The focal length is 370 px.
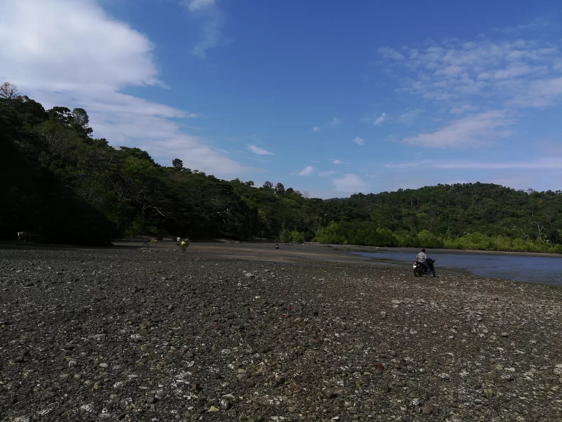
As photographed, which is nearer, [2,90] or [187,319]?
[187,319]

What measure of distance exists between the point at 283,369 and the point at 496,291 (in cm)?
1453

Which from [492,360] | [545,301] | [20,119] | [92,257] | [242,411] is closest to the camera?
[242,411]

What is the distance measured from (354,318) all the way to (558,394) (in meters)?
4.26

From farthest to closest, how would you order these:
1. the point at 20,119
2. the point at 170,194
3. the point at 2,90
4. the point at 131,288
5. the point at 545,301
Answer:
the point at 170,194 → the point at 2,90 → the point at 20,119 → the point at 545,301 → the point at 131,288

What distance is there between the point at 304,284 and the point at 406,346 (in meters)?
6.80

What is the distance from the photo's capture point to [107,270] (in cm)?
1426

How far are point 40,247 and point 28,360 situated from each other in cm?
2449

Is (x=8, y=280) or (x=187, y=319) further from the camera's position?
(x=8, y=280)

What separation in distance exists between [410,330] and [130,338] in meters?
5.99

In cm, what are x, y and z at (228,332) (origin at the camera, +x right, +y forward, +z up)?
(-104, 722, -239)

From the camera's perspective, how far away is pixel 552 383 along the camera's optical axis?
19.7 ft

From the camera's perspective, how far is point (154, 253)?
29250 millimetres

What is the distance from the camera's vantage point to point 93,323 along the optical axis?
725cm

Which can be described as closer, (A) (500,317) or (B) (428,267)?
(A) (500,317)

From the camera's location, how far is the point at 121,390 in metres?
4.86

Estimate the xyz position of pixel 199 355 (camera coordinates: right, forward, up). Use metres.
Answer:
(-1.37, 6.11, -2.40)

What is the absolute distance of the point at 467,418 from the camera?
4793mm

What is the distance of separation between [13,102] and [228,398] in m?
78.8

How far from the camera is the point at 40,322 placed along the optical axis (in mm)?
7078

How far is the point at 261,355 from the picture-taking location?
630cm

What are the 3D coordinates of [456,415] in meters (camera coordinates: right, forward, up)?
(2.32, 4.85, -2.70)

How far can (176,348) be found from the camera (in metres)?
6.33
